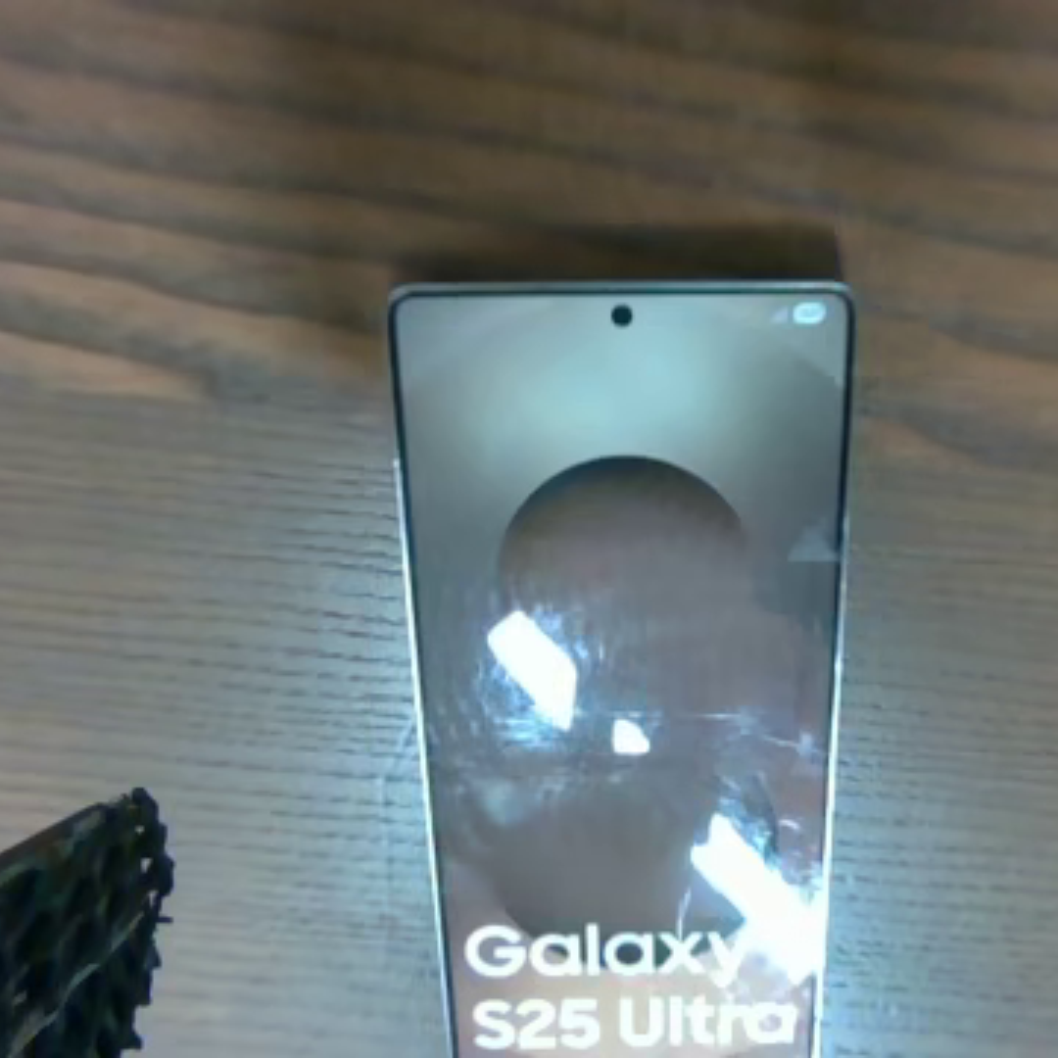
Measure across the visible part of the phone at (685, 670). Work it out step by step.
True size ≈ 7.7 cm
Edge pixels: (418, 670), (839, 670)
Size in pixels = 839 − 418 = 421 px
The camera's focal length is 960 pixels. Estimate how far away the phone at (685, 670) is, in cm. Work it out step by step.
Depth = focal length × true size ÷ size in pixels = 960 × 7.7 ÷ 421 = 17.6 cm
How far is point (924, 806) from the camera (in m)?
0.197
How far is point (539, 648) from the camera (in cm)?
17.2
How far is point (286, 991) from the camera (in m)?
0.200
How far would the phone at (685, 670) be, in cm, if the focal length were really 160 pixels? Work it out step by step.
Depth = focal length × true size ÷ size in pixels = 160 × 7.7 ÷ 421 = 2.9 cm
